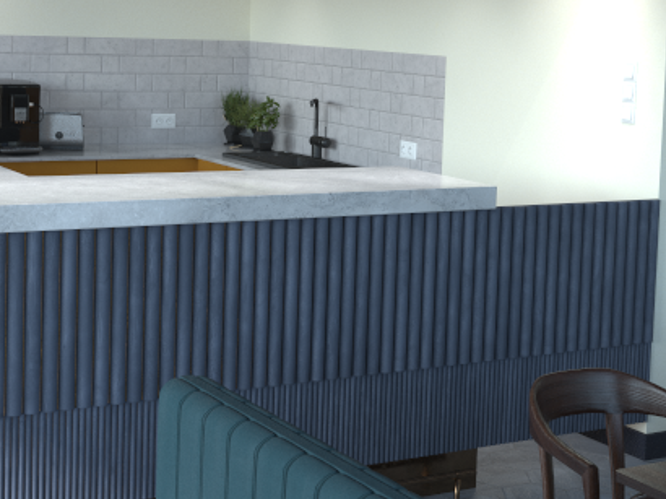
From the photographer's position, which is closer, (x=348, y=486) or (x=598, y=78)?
(x=348, y=486)

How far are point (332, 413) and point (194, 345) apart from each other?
0.58 metres

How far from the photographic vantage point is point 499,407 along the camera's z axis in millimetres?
5236

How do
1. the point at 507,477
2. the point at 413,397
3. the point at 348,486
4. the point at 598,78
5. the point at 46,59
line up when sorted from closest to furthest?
the point at 348,486, the point at 413,397, the point at 507,477, the point at 598,78, the point at 46,59

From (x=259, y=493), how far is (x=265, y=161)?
4.87 meters

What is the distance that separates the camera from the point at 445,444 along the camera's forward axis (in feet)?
16.9

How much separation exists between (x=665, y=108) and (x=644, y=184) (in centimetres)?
32

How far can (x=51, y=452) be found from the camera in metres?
4.42

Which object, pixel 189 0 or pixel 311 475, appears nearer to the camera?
pixel 311 475

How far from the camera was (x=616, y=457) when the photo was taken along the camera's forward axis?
3.74m

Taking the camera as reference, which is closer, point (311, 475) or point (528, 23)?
point (311, 475)

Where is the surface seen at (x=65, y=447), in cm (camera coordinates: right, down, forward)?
(-81, 59, 445)

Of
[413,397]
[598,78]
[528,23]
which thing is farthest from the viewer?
[528,23]

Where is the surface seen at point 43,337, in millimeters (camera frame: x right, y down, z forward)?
(-859, 257, 4350)

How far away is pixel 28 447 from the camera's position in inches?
173

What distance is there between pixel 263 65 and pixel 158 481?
5630mm

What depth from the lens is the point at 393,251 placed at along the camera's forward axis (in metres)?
4.89

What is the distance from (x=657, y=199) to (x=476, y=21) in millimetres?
1418

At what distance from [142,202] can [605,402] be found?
1532 millimetres

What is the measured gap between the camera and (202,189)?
15.4ft

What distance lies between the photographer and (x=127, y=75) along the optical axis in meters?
8.16

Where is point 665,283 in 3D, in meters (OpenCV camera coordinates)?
(1.29, 0.13, 5.55)

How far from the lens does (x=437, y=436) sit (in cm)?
512
